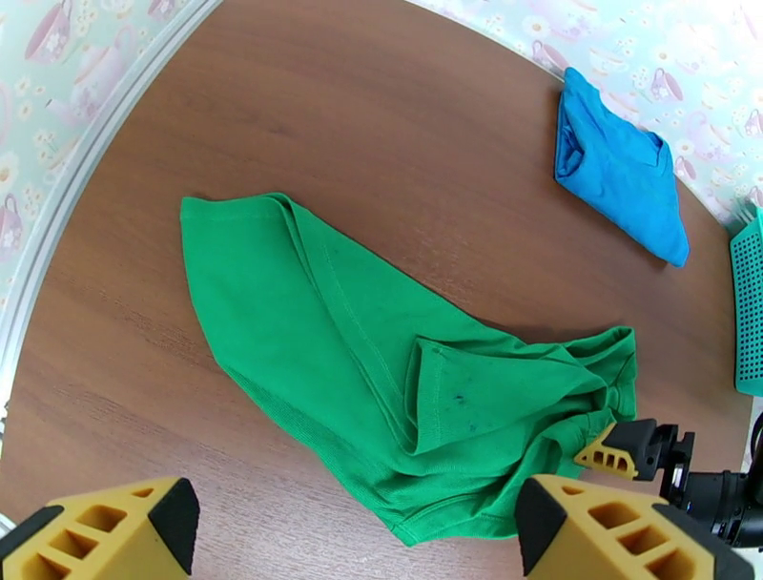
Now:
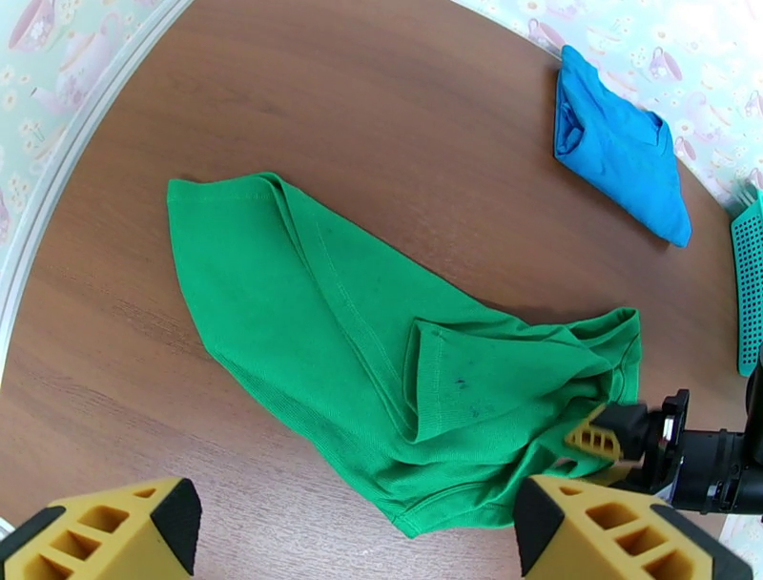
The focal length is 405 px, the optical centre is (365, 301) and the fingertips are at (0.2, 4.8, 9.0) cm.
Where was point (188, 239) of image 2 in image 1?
[200, 255]
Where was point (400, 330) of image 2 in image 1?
[402, 347]
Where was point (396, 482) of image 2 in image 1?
[395, 492]
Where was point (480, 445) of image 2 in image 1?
[476, 458]
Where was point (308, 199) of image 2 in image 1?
[316, 220]
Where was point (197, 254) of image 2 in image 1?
[209, 270]
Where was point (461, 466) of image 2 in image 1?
[458, 477]
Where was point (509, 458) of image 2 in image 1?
[504, 471]
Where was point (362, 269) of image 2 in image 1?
[367, 288]
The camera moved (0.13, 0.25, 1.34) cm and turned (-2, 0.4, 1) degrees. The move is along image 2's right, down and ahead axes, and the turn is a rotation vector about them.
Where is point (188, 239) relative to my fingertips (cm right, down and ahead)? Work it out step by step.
In image 1: (200, 255)
Lens distortion: small
Corrected for the turn = (200, 255) rotated by (2, -0.4, -1) degrees = (195, 243)
Disparity in x = 195 − 188 = 7 px, too small to triangulate
Depth by eye ≈ 27.2 cm
Right of the camera ≈ -13.0 cm
Down from the camera ≈ -4.5 cm
From the fingertips = (right, down, depth) − fingertips = (-13.0, -4.5, 27.2) − (0.2, 4.8, 9.0) = (-13.2, -9.3, 18.2) cm
Is that point where the fingertips would close? no
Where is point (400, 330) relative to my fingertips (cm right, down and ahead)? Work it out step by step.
In image 1: (402, 347)
Lens distortion: small
Corrected for the turn = (402, 347) rotated by (2, -0.4, -1) degrees = (400, 332)
Disparity in y = 332 − 330 = 2 px, too small to triangulate
Depth by eye ≈ 30.2 cm
Right of the camera = (x − centre x) × depth / focal length = (400 − 365) × 30.2 / 405 = 2.6 cm
Down from the camera = (y − centre y) × depth / focal length = (330 − 301) × 30.2 / 405 = 2.2 cm
From the fingertips = (right, down, depth) − fingertips = (2.6, 2.2, 30.2) − (0.2, 4.8, 9.0) = (2.4, -2.6, 21.2) cm
Is that point where the fingertips would close? no
